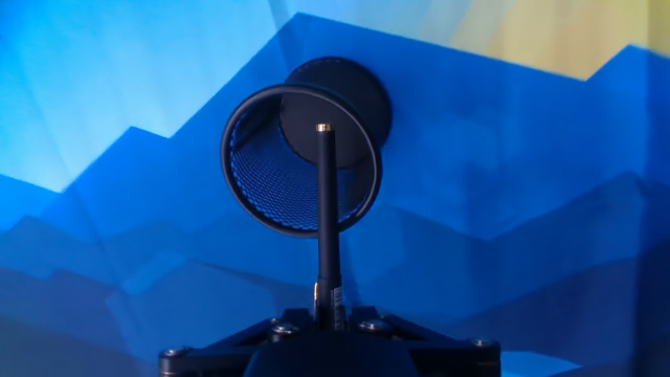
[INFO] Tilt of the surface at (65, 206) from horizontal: 0°
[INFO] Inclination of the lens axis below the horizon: 63°
